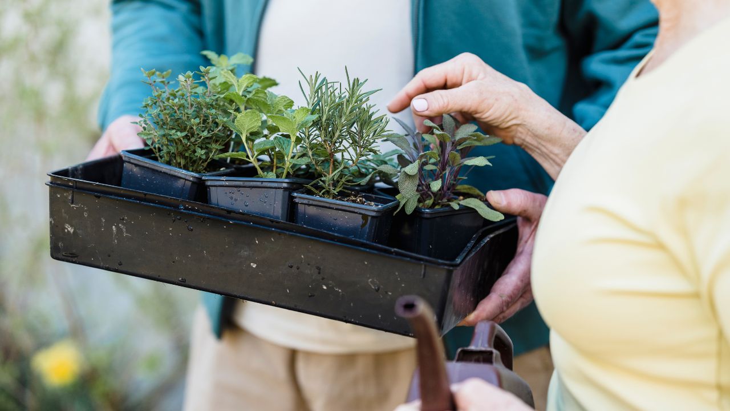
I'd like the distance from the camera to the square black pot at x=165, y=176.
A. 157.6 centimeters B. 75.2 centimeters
B.
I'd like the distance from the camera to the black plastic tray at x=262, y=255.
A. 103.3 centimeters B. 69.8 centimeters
B.
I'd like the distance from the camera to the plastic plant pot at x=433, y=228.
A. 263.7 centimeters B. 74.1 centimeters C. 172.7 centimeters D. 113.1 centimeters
B.
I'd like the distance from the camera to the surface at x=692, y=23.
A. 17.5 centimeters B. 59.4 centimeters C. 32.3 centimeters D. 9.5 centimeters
B.
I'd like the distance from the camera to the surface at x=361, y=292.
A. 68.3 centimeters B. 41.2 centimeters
A.
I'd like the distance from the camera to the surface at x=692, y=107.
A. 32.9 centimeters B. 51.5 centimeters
B.
